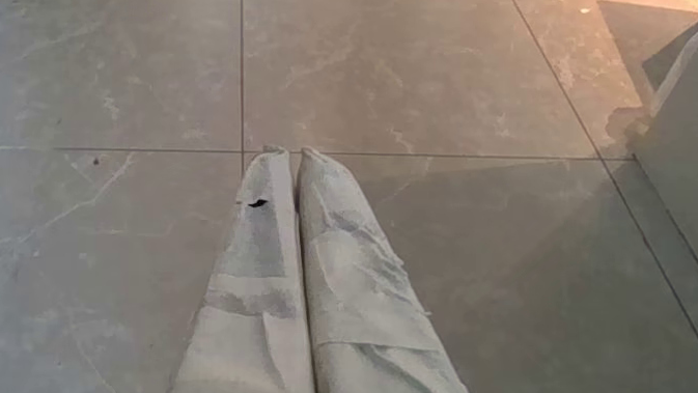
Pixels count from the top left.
- distance camera the spot at pixel <691, 221>
Round it. Spell it out.
- One hundred twelve centimetres
- What depth does the camera see the spot at pixel <688, 16> at? Round it. Spell it out.
- One hundred sixty-four centimetres
- Looking at this photo, what's the depth of the spot at pixel <401, 80>? Round it. Spell it out.
- One hundred thirty-four centimetres
- If I'm looking through this camera, how far away is the spot at pixel <492, 205>? Round it. Spell it out.
- One hundred twelve centimetres
- Depth-wise, the spot at pixel <568, 1> or the spot at pixel <2, 205>: which comes first?
- The spot at pixel <2, 205>
- What's the z-distance of the spot at pixel <392, 138> from the camera? Round it. Spell it out.
- One hundred twenty centimetres
